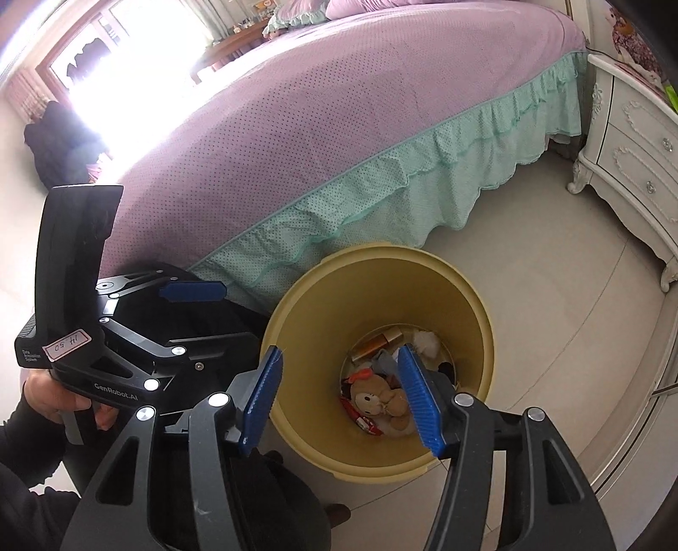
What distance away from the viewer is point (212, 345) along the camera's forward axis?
0.421ft

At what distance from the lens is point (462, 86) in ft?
0.876

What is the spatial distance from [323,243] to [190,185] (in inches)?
8.30

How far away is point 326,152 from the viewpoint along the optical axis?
11.04 inches

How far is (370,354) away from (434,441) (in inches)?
18.56

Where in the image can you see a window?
[84, 43]

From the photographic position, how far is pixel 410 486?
1.330 feet

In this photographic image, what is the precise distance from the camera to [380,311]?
0.490 metres

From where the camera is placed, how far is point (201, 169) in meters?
0.228

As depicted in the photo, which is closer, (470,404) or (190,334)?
(470,404)

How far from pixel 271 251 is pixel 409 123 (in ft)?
0.859

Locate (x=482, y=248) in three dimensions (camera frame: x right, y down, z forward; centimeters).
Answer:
(35.9, -9.1, 57.0)

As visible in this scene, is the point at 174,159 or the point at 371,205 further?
the point at 371,205

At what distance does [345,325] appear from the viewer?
477mm

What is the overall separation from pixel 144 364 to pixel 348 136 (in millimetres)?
301

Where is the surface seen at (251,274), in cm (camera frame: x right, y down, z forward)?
(-12.6, -1.6, 36.2)

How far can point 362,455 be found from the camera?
0.295 meters

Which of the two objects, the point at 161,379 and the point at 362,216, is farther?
the point at 362,216
